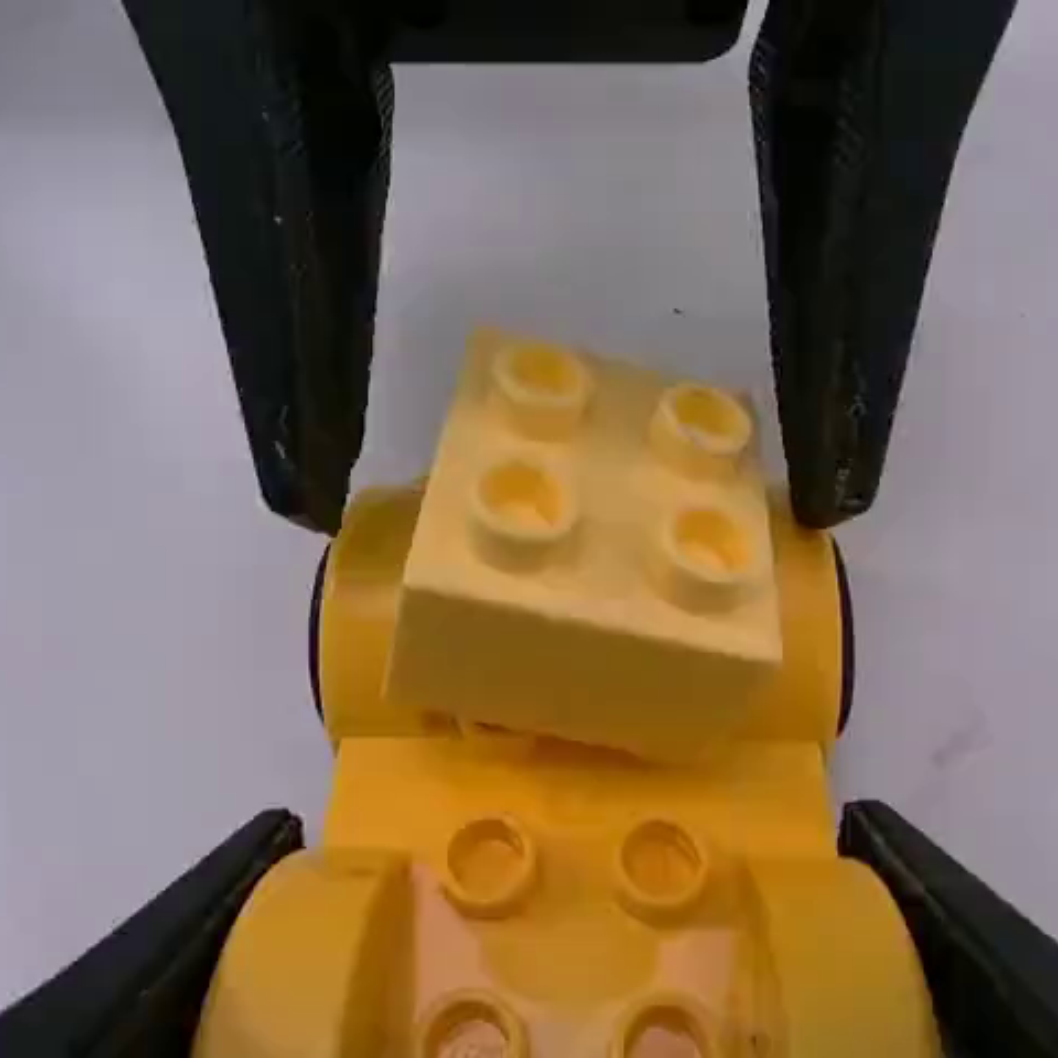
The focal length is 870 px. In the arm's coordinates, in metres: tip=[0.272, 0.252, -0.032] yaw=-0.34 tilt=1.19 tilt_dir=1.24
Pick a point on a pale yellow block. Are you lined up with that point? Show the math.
Pale yellow block: at (583, 541)
Where the gripper would land if it went straight down: (580, 856)
Error right in the picture ≈ 0.001 m
Error up in the picture ≈ 0.014 m
Picture right, in the arm's axes = (cos(yaw), sin(yaw)) = (cos(-0.34), sin(-0.34)) = (0.943, -0.333)
Picture up, in the arm's axes = (-sin(yaw), cos(yaw)) = (0.333, 0.943)
Move = error right × picture right + error up × picture up = 0.001 × (0.943, -0.333) + 0.014 × (0.333, 0.943) = (0.006, 0.013) m
New position = tip + move = (0.272, 0.252) + (0.006, 0.013) = (0.278, 0.265) m
Length of the move = √(0.006² + 0.013²) = 0.014 m
Lined up (within 0.02 m)? 0.014 < 0.02, so yes
